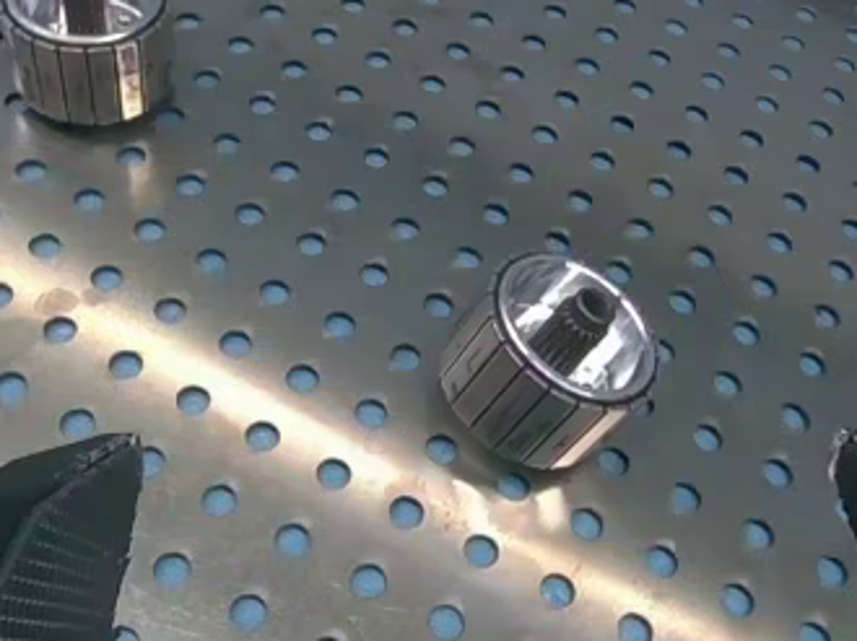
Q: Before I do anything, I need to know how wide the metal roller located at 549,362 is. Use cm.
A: 4 cm.
